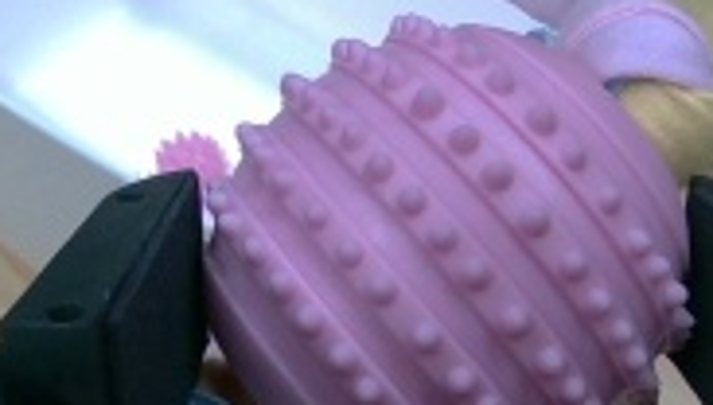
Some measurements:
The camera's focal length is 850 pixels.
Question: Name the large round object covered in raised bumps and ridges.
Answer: A studded rubber ball

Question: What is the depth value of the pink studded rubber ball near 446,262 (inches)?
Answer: 3.2

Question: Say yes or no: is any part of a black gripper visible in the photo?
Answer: Yes, it is.

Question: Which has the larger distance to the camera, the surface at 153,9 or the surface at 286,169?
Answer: surface at 153,9

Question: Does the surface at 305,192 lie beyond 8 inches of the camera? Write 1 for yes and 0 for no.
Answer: 0

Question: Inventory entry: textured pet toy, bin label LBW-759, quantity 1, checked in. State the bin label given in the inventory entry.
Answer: LBW-759

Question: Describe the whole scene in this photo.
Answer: A pink rubber ball with ridges and rows of round bumps is held between two black gripper fingers. Behind it are a small pink spiky item, a bright pale surface, and a tan and light purple object at the upper right. The picture is slightly blurry.

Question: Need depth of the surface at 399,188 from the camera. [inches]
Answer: 3.3

